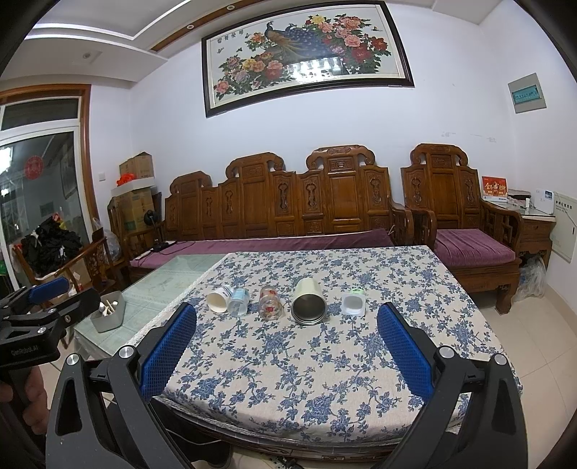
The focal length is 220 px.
The segment joining the surface at <302, 174> and the surface at <294, 108> has a length of 0.56 meters.
Taking depth into account, the surface at <221, 375> and the surface at <424, 155> are 1.80 meters apart.
Of the surface at <274, 117> and the surface at <477, 236>, the one nearer the lens is the surface at <477, 236>.
Relative to the camera, the surface at <234, 180> sits at a depth of 1.83 meters.
In this image, the depth of the surface at <221, 375> is roughly 0.40 meters.
In camera coordinates, the surface at <302, 174> has a depth of 1.66 meters.
From the viewpoint of this photo, the surface at <294, 108> is 1.55 meters away.
distance from the surface at <234, 180> to the surface at <477, 236> is roughly 1.95 meters
